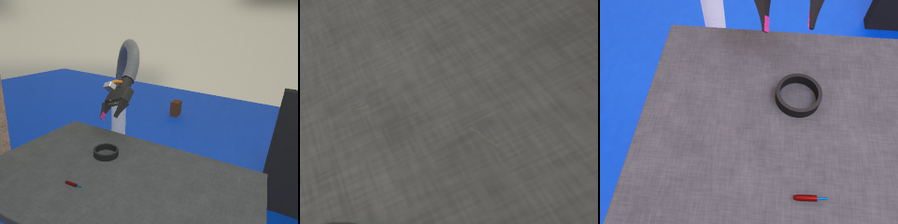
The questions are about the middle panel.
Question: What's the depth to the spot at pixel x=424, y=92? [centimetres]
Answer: 32.0 cm

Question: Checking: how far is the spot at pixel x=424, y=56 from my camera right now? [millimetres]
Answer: 345 mm

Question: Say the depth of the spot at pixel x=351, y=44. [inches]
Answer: 14.8 in

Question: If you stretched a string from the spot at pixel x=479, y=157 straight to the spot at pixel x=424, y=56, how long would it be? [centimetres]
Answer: 10.2 cm

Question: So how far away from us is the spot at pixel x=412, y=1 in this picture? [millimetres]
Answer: 394 mm

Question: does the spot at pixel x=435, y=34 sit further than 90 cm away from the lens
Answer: nope

